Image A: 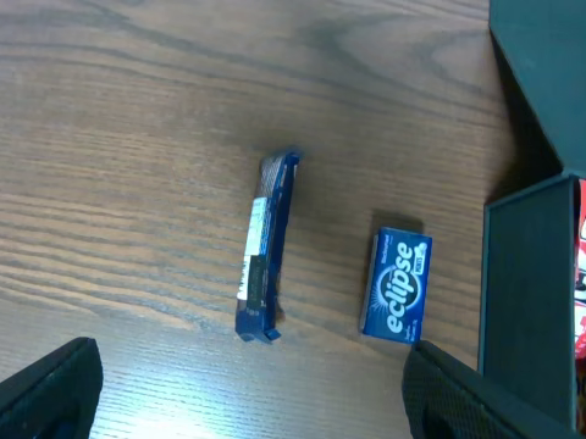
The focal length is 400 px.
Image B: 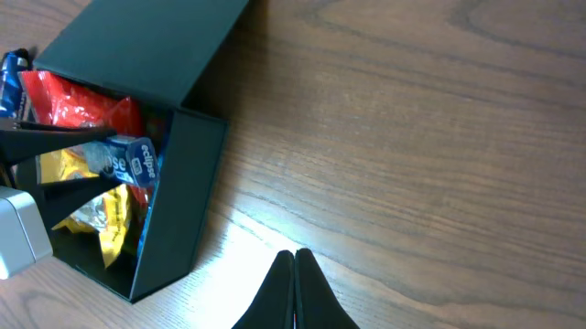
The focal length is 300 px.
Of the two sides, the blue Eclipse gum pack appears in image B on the left.
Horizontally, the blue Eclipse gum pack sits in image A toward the right.
